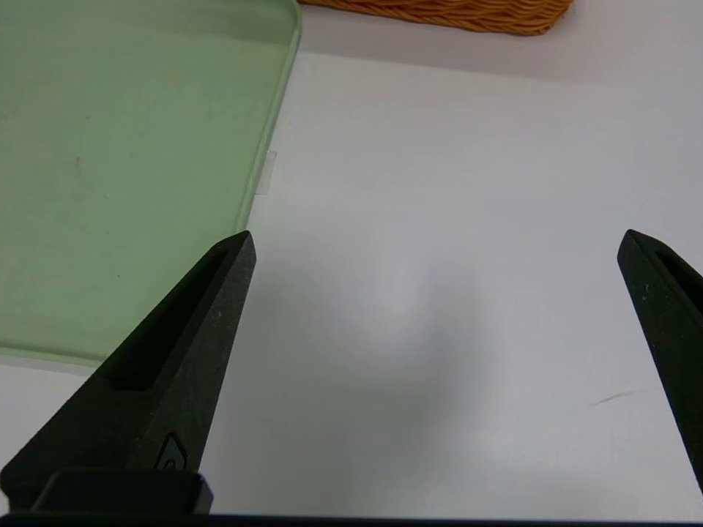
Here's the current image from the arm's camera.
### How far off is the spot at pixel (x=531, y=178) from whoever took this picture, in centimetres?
27.5

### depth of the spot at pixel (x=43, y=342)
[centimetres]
24.5

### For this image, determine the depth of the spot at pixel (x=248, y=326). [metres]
0.245

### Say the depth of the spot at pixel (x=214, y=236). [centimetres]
26.5

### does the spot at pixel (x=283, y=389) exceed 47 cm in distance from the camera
no

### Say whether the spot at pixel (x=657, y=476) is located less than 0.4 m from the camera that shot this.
yes

